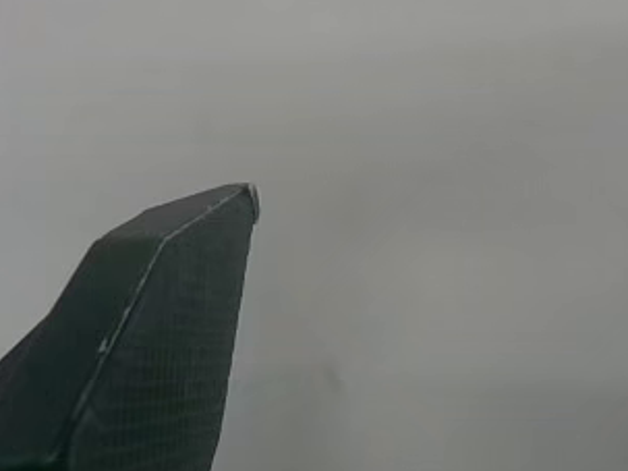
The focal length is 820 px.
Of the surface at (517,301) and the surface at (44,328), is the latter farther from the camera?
No.
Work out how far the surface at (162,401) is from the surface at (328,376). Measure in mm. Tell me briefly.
Straight line: 46 millimeters.
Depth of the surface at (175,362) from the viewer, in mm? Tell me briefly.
That's 78 millimeters.
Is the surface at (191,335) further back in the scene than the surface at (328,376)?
No.
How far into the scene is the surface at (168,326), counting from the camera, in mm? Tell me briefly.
Around 76 millimeters.
